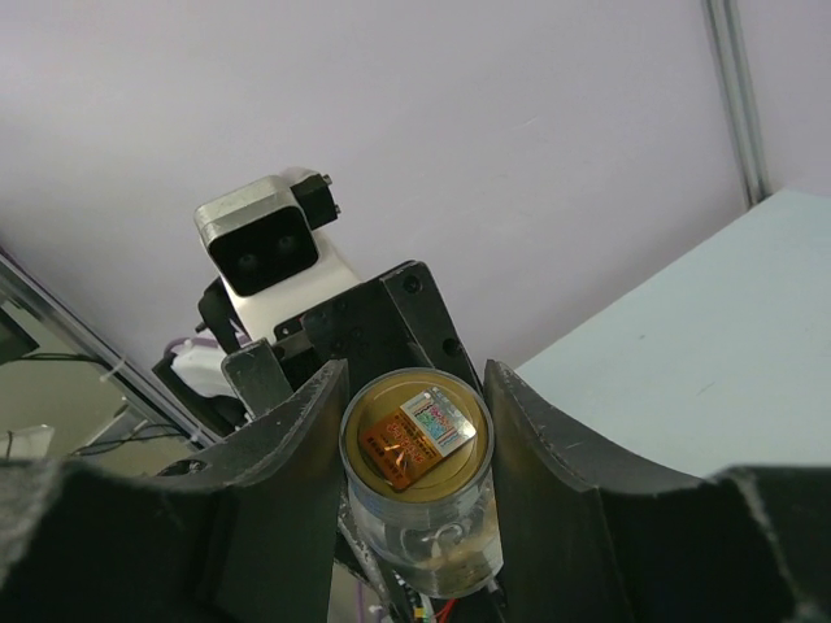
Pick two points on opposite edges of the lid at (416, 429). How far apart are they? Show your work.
Actual size ≈ 3.5 cm
Opposite edges: (416, 369), (416, 501)
Apparent size = 501 − 369 = 132 px
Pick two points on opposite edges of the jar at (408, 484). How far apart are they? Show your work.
Actual size ≈ 3.6 cm
Opposite edges: (350, 489), (491, 479)
Apparent size = √((491 − 350)² + (489 − 479)²) = 141 px
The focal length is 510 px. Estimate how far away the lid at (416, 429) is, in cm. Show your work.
Distance = focal length × actual size ÷ apparent size = 510 × 3.5 ÷ 132 = 13.5 cm
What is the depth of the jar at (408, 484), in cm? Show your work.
Distance = focal length × actual size ÷ apparent size = 510 × 3.6 ÷ 141 = 13.0 cm
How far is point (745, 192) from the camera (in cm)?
90.5
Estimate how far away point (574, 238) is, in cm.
84.9
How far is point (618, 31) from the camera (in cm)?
73.7
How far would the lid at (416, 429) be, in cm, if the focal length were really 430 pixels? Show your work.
Distance = focal length × actual size ÷ apparent size = 430 × 3.5 ÷ 132 = 11.4 cm
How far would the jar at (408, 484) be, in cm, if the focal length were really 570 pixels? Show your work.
Distance = focal length × actual size ÷ apparent size = 570 × 3.6 ÷ 141 = 14.6 cm
